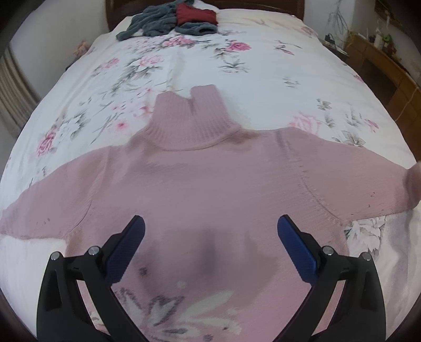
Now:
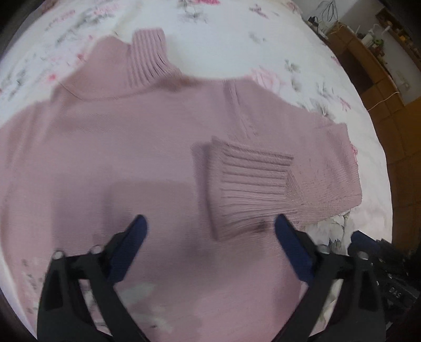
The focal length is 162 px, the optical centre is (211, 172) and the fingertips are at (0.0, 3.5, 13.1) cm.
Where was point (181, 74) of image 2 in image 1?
[242, 129]
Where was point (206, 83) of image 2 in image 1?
[262, 134]
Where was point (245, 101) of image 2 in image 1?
[293, 147]
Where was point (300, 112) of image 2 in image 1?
[337, 147]
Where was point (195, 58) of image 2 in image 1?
[248, 112]
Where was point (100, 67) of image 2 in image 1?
[171, 122]
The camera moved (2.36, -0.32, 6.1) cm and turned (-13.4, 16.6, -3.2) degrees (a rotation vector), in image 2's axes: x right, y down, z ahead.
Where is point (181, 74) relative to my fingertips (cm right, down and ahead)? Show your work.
In image 1: (242, 129)
Lens distortion: too large to triangulate
Estimated depth: about 17.2 cm
Right of the camera: about -3.8 cm
Down from the camera: about -12.3 cm
From the fingertips = (right, down, depth) - fingertips = (-3.8, -12.3, 17.2) - (0.0, 3.5, 13.1) = (-3.8, -15.8, 4.1) cm
Would the fingertips close on that exact spot? no
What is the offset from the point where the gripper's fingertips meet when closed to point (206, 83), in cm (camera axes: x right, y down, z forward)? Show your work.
In image 1: (262, 134)
Lens distortion: too large to triangulate
Estimated depth: about 19.4 cm
Right of the camera: about -0.7 cm
Down from the camera: about -12.1 cm
From the fingertips = (right, down, depth) - fingertips = (-0.7, -12.1, 19.4) - (0.0, 3.5, 13.1) = (-0.7, -15.6, 6.3) cm
Would the fingertips close on that exact spot? no
